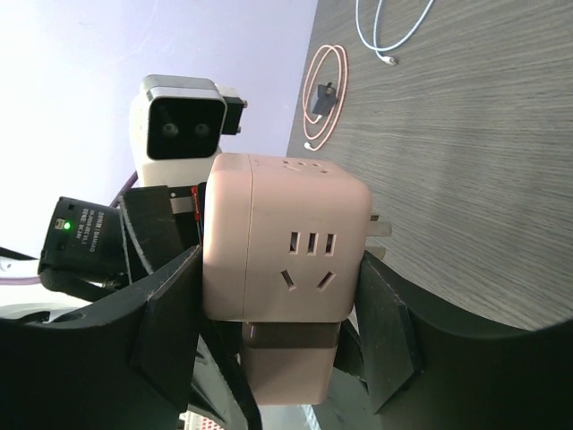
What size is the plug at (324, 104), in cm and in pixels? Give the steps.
Actual size: about 4.2 cm
Endpoints: (324, 85), (324, 115)
Size in the image = 115 - 85 = 30 px
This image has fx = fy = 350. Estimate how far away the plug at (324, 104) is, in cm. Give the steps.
Distance from the camera = focal length * actual size / size in the image = 350 * 4.2 / 30 = 49.0 cm
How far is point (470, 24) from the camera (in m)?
0.27
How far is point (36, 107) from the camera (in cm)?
64.8
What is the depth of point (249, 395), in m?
0.13
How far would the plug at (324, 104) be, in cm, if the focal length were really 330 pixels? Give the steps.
Distance from the camera = focal length * actual size / size in the image = 330 * 4.2 / 30 = 46.2 cm
